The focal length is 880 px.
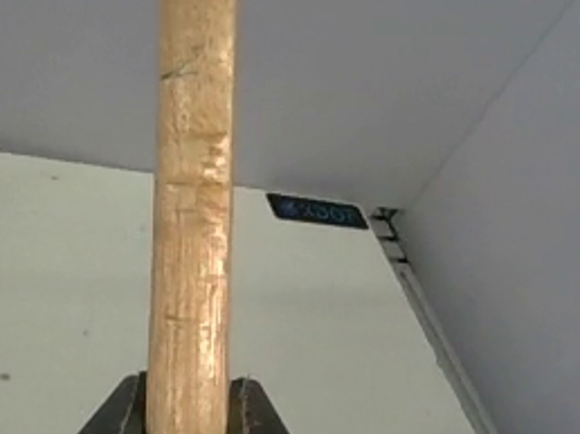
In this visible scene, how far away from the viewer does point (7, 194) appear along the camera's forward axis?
0.672m

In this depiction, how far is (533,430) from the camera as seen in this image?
76.8 centimetres

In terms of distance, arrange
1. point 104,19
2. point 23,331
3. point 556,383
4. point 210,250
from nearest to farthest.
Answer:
1. point 210,250
2. point 23,331
3. point 104,19
4. point 556,383

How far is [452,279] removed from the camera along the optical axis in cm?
87.3

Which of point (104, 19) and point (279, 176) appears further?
point (279, 176)

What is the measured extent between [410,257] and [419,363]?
0.176 metres

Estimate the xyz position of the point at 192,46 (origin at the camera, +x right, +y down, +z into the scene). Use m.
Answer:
(-0.014, -0.024, 0.126)

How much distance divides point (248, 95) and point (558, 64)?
27.6cm

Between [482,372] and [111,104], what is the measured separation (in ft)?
1.364

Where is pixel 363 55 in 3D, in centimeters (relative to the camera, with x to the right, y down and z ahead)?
(6.1, -13.5, 76.7)

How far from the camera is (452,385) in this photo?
2.537 ft

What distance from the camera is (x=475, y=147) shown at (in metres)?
0.871

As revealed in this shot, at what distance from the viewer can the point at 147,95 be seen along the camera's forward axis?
722mm

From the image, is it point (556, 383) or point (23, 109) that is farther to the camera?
point (556, 383)

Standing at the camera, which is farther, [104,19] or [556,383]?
[556,383]

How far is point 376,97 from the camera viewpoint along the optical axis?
807 mm

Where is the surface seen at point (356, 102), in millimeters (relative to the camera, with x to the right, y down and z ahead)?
(58, -100, 803)

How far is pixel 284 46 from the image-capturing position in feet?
2.400

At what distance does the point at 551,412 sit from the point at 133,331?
0.369 m

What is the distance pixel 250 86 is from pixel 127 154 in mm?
120

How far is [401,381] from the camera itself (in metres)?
0.739

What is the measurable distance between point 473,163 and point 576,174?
0.396 feet

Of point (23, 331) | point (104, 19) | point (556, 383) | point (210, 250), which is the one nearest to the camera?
point (210, 250)
